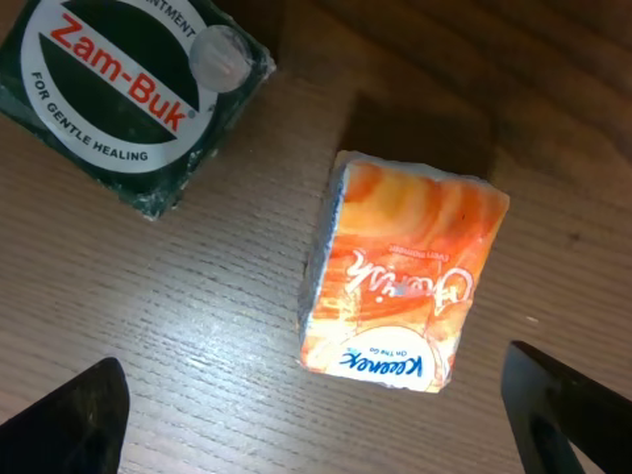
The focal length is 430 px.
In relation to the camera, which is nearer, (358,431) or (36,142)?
(36,142)

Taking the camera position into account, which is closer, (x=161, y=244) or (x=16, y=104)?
(x=16, y=104)

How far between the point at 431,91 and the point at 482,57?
0.065 ft

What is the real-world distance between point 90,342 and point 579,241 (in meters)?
0.195

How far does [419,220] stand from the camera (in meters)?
0.128

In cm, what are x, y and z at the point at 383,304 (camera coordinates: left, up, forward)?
(-2.1, -2.1, 13.6)

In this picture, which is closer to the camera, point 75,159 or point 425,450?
point 75,159

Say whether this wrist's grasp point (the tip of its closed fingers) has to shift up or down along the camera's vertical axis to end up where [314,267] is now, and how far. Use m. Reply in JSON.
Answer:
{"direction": "up", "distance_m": 0.024}

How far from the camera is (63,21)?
117 mm

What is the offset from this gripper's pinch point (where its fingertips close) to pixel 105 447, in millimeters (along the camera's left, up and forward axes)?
(40, -8, -10)

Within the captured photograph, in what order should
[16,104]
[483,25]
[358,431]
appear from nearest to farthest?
[16,104], [483,25], [358,431]

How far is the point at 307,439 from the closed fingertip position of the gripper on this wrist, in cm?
10.3

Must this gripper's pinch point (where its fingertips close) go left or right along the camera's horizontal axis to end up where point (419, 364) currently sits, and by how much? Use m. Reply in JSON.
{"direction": "right", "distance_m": 0.037}

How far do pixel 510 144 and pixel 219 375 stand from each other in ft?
0.469

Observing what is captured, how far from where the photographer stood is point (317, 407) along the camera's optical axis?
180mm

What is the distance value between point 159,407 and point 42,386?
0.050 meters

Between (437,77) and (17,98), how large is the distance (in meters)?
0.131

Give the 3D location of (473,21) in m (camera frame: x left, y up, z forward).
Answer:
(-0.052, 0.071, 0.141)

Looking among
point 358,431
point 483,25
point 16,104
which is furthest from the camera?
point 358,431

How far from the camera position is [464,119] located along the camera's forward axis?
14.9 cm

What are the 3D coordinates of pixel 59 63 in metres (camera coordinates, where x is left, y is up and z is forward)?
(0.073, 0.050, 0.119)

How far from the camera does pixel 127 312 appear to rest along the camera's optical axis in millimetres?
167

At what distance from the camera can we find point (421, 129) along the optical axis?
150 mm

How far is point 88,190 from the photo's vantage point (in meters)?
0.154

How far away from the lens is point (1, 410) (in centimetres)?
17.8

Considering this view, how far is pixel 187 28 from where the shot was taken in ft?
0.387

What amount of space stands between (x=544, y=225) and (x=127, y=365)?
0.173m
